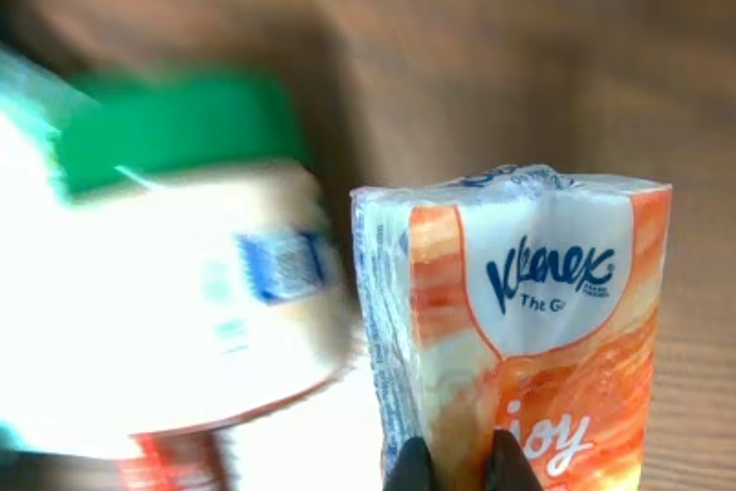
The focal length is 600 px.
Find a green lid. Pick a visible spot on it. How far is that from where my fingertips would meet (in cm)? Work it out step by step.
Where the fingertips would meet: at (447, 487), depth: about 9.5 cm
Green lid: at (204, 118), depth: about 13.8 cm
Ahead = object depth - fingertip depth = 13.8 - 9.5 = 4.3 cm
Right of the fingertips: about -5.7 cm
Down from the fingertips: about -7.0 cm
Distance = sqrt(ahead^2 + right^2 + down^2) = sqrt(4.3^2 + (-5.7)^2 + (-7.0)^2) = 10.0 cm
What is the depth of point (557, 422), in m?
0.094
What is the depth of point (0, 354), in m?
0.172
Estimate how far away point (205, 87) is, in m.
0.139
